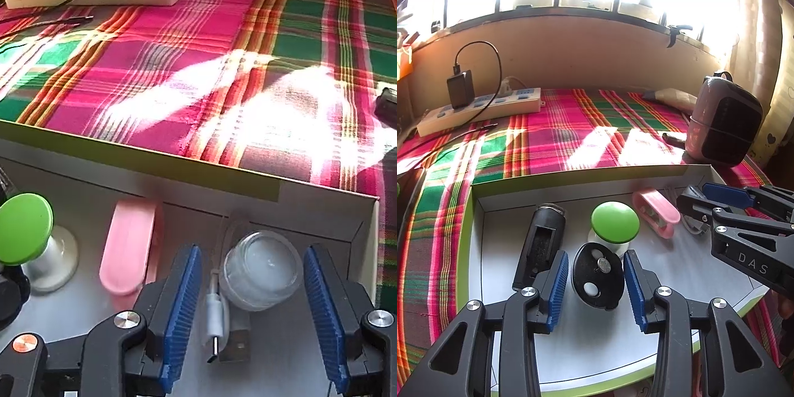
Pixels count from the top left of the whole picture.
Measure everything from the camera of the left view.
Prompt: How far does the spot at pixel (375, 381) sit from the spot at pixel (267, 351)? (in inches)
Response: Roughly 2.4 in.

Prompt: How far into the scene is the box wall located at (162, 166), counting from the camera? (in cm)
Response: Around 14.2 cm.

